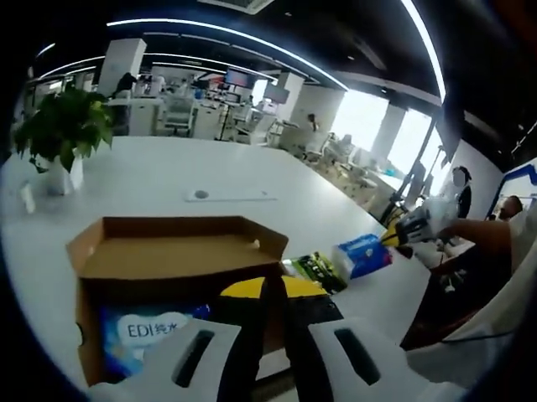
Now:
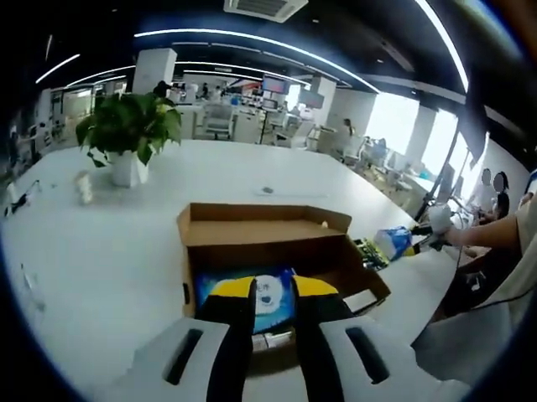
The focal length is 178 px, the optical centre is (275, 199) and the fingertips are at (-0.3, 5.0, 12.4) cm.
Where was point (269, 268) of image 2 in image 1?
[180, 303]
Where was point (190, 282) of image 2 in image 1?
[86, 320]
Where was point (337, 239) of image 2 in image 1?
[268, 268]
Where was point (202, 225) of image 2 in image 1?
[115, 244]
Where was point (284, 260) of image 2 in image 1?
[197, 293]
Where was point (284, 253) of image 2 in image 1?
[200, 284]
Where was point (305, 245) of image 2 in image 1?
[224, 277]
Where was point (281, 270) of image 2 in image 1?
[193, 308]
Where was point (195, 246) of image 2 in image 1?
[89, 278]
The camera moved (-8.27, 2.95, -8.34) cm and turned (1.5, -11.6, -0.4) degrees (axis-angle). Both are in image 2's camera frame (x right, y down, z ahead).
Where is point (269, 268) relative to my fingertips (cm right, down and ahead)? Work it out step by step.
In image 1: (180, 303)
Lens distortion: too large to triangulate
Depth by eye ≈ 29.4 cm
Right of the camera ≈ -0.9 cm
Down from the camera ≈ 12.0 cm
From the fingertips = (right, down, depth) - fingertips = (-0.9, 12.0, 29.4) - (-0.3, 5.0, 12.4) = (-0.6, 7.0, 17.0) cm
Is that point where the fingertips would close? no
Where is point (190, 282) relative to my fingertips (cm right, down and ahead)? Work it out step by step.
In image 1: (86, 320)
Lens distortion: too large to triangulate
Depth by eye ≈ 19.1 cm
Right of the camera ≈ -10.9 cm
Down from the camera ≈ 10.7 cm
From the fingertips = (right, down, depth) - fingertips = (-10.9, 10.7, 19.1) - (-0.3, 5.0, 12.4) = (-10.6, 5.7, 6.7) cm
Is that point where the fingertips would close? no
